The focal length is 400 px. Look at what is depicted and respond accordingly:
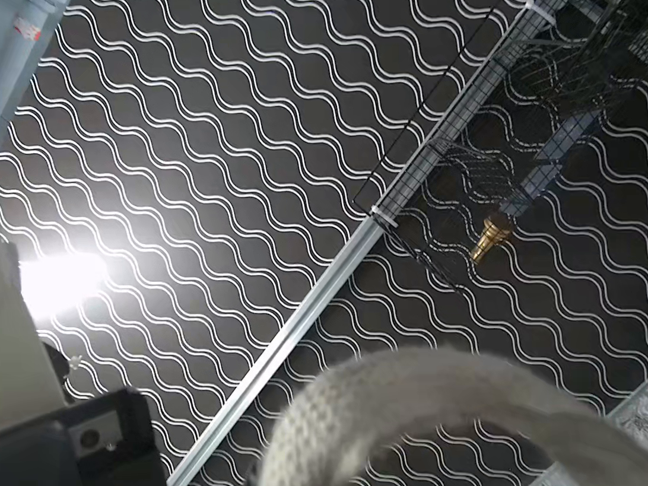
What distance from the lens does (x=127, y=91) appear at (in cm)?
57.2

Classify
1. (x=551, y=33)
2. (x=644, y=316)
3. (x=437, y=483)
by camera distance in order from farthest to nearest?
1. (x=437, y=483)
2. (x=644, y=316)
3. (x=551, y=33)

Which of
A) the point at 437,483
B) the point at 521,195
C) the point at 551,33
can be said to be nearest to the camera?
the point at 521,195

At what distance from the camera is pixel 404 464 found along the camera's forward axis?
640 mm

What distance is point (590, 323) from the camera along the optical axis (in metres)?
0.59

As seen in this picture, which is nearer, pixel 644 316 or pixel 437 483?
pixel 644 316

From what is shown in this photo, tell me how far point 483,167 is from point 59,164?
24.93 inches

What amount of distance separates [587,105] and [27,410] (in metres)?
0.57

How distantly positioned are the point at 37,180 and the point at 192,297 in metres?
0.30

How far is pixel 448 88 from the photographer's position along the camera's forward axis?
55.8cm

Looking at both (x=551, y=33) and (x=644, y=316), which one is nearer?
(x=551, y=33)

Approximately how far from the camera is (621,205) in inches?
22.54

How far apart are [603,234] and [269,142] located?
0.47 metres

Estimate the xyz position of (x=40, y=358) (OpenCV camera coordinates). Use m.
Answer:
(-0.088, 0.033, 0.114)

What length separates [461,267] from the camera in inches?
23.39

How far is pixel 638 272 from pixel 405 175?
0.34m

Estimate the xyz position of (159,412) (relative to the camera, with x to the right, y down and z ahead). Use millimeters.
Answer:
(-281, 270, 642)

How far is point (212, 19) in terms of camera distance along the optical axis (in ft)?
1.83

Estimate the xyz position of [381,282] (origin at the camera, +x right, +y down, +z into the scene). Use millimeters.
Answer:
(82, 55, 603)

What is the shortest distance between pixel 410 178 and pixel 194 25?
0.36 m

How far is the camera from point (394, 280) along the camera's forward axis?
23.68 inches

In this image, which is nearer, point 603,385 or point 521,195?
point 521,195

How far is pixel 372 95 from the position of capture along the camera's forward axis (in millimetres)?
564
